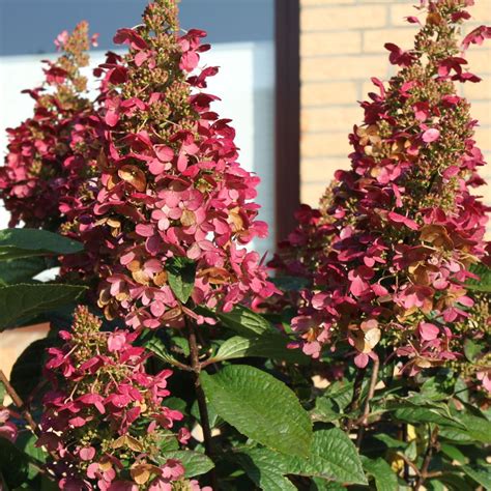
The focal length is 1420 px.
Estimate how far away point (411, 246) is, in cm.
138.1
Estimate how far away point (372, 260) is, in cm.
136.9
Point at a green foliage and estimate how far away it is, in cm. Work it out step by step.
Location: (259, 408)
Edges: (203, 372), (310, 443)
Size in pixels = sqrt((310 - 203)^2 + (443 - 372)^2) = 128 px
True size ≈ 12.2 cm
Distance = focal length * true size / size in pixels = 1420 * 12.2 / 128 = 135.3 cm
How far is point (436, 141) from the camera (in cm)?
142.5
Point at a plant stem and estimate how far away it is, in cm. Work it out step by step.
Location: (368, 401)
Edges: (357, 446), (378, 358)
Size in pixels = sqrt((378 - 357)^2 + (446 - 358)^2) = 90 px
True size ≈ 9.4 cm
Distance = focal length * true size / size in pixels = 1420 * 9.4 / 90 = 148.3 cm
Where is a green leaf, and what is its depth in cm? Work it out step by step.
Location: (319, 459)
Edges: (239, 451), (360, 460)
Size in pixels = sqrt((360 - 239)^2 + (460 - 451)^2) = 121 px
True size ≈ 12.1 cm
Distance = focal length * true size / size in pixels = 1420 * 12.1 / 121 = 142.0 cm
